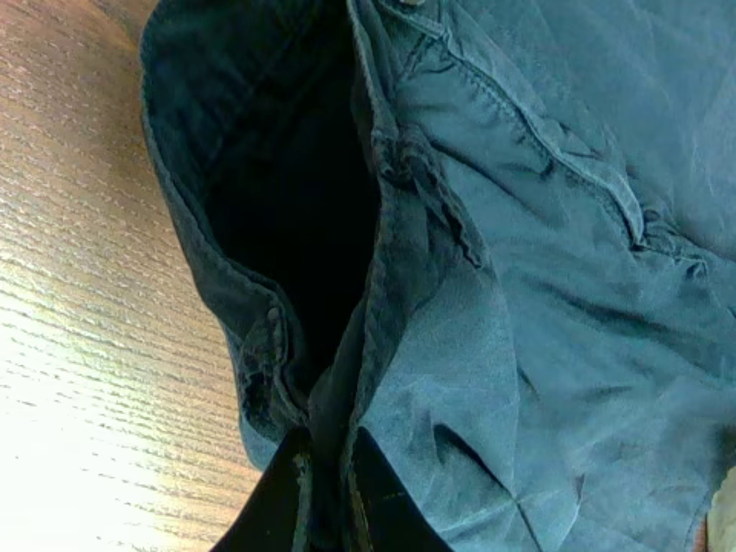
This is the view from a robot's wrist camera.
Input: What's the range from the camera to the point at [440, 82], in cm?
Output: 20.2 centimeters
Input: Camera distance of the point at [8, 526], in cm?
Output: 15.8 centimeters
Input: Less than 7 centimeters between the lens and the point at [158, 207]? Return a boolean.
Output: False
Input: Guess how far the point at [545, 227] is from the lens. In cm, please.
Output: 23.6 centimeters
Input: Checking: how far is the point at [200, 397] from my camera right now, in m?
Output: 0.186 meters
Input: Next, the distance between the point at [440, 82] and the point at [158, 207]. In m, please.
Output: 0.120 meters
